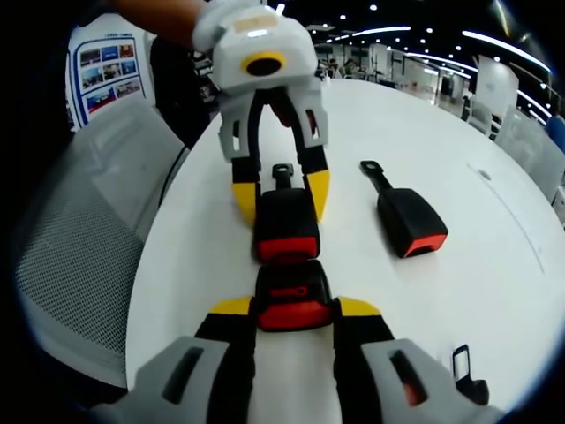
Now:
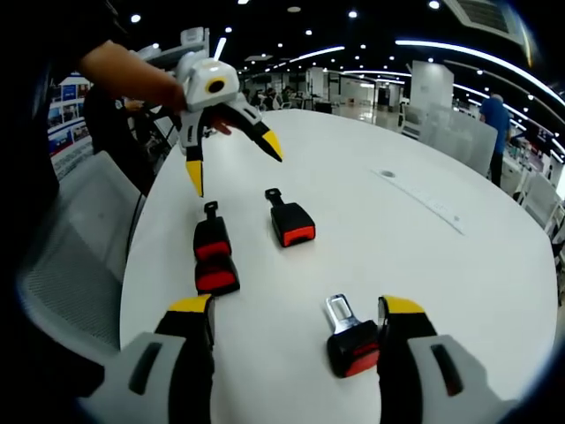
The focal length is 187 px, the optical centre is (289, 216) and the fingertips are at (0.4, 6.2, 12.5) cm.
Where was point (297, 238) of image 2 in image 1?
[422, 248]
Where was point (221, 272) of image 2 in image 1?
[306, 302]
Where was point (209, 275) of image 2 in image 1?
[287, 304]
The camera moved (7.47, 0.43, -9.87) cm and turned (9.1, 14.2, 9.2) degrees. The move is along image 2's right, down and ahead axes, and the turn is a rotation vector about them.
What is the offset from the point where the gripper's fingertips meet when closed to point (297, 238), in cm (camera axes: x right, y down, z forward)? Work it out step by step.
Same point in image 1: (422, 248)
Lens distortion: too large to triangulate
Estimated depth ~ 24.9 cm
Right of the camera = (x - centre x) * depth / focal length = (297 - 289) * 24.9 / 187 = 1.1 cm
Down from the camera = (y - centre y) * depth / focal length = (238 - 216) * 24.9 / 187 = 2.9 cm
Offset = (right, down, depth) - fingertips = (1.1, 2.9, 24.9) - (0.4, 6.2, 12.5) = (0.7, -3.3, 12.4) cm
Would the fingertips close on that exact spot? no
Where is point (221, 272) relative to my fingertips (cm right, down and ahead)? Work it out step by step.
Same point in image 1: (306, 302)
Lens distortion: small
Without the rotation = (306, 302) rotated by (-9.1, -14.2, -9.2) degrees = (276, 341)
Disparity in y = 341 - 272 = 69 px
Pixels from centre = 341 - 216 = 125 px
Depth = (focal length * move down - pixels from centre * move ahead) / disparity = (187 * 0.43 - 125 * (-9.87)) / 69 = (80.41 - (-1233.75)) / 69 = 1314.16 / 69 = 19.0 cm
Right of the camera ~ -7.6 cm
Down from the camera ~ 6.2 cm
Offset = (right, down, depth) - fingertips = (-7.6, 6.2, 19.0) - (0.4, 6.2, 12.5) = (-8.0, 0.0, 6.5) cm
Would the fingertips close on that exact spot? no
